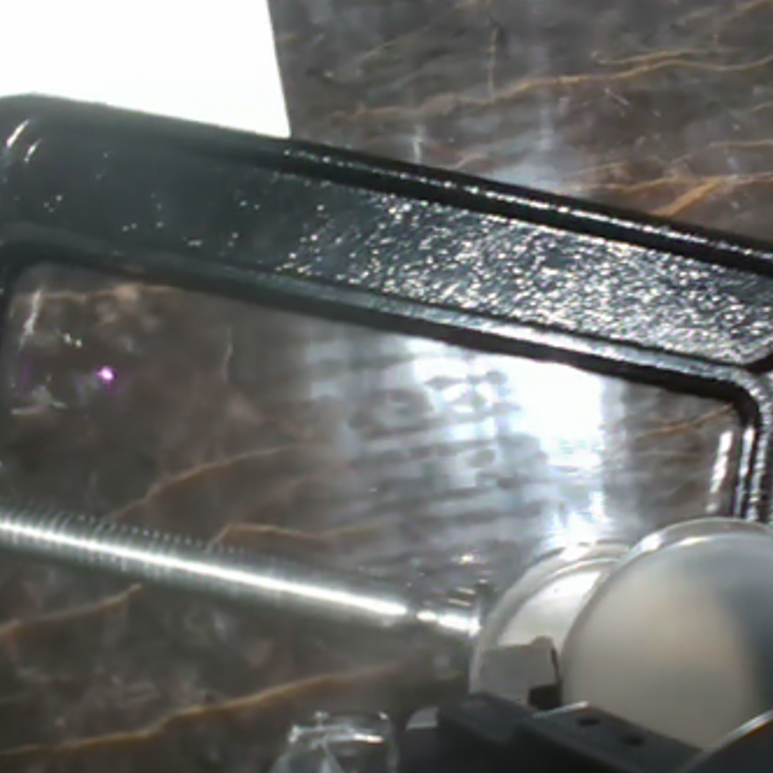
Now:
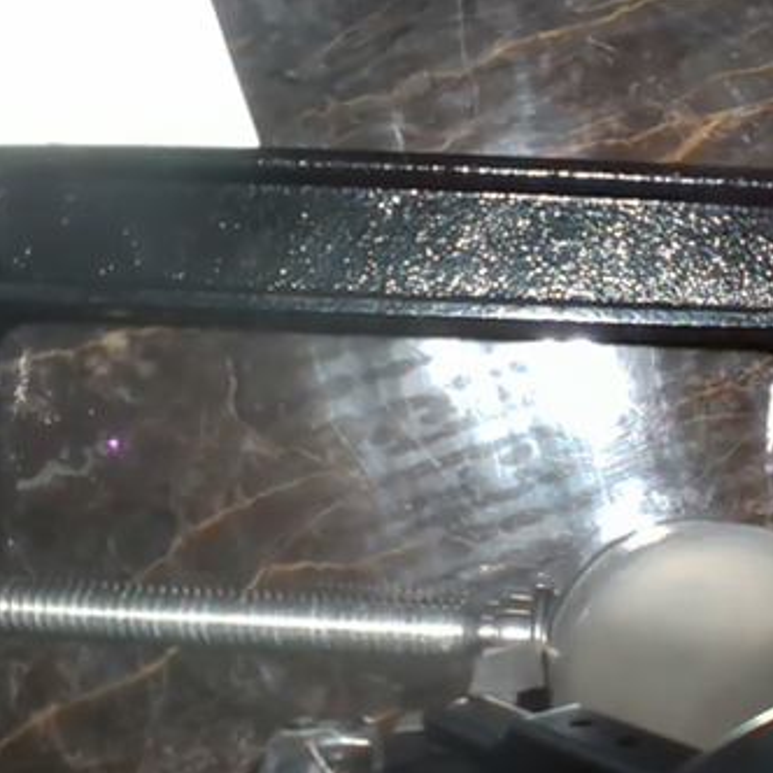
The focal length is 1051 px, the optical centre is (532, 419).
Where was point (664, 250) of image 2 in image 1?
[643, 294]
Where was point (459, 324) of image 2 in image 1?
[447, 331]
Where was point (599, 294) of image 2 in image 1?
[578, 324]
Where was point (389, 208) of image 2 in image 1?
[399, 214]
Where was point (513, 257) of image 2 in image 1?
[505, 277]
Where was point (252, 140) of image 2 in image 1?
[283, 130]
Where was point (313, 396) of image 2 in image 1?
[301, 375]
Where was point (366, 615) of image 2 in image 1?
[319, 583]
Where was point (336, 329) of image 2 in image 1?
[332, 315]
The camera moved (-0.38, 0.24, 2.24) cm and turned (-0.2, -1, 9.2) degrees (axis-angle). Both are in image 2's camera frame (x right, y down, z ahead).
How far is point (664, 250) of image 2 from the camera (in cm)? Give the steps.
Match in image 1: (643, 294)
Lens distortion: small
Corrected for the turn = (643, 294) rotated by (0.2, 1, -9.2) degrees = (640, 272)
Disparity in x = 640 − 664 = -24 px
Pixels from centre = 640 − 532 = 108 px
Depth = (focal length × move right − pixels from centre × move ahead) ÷ disparity = (1051 × (-0.38) − 108 × 2.24) ÷ (-24) = (-399.38 − 241.92) ÷ (-24) = -641.3 ÷ (-24) = 26.7 cm
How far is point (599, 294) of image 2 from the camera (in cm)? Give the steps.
Match in image 1: (578, 324)
Lens distortion: small
Corrected for the turn = (578, 324) rotated by (0.2, 1, -9.2) degrees = (580, 313)
Disparity in x = 580 − 599 = -19 px
Pixels from centre = 580 − 532 = 48 px
Depth = (focal length × move right − pixels from centre × move ahead) ÷ disparity = (1051 × (-0.38) − 48 × 2.24) ÷ (-19) = (-399.38 − 107.52) ÷ (-19) = -506.9 ÷ (-19) = 26.7 cm
